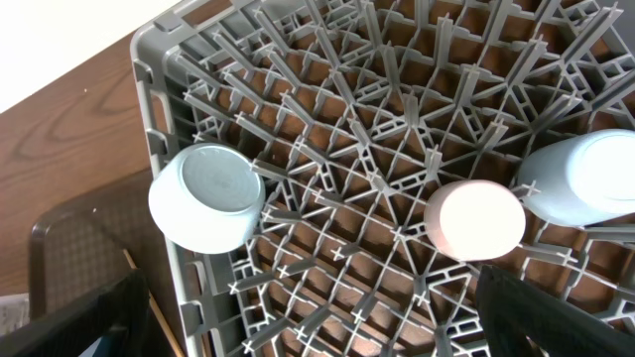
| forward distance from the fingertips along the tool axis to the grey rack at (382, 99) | 30.3 cm |
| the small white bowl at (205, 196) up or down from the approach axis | down |
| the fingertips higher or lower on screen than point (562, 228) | lower |
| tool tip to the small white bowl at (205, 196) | 22.3 cm |
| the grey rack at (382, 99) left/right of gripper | right |
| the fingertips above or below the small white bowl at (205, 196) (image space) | below |
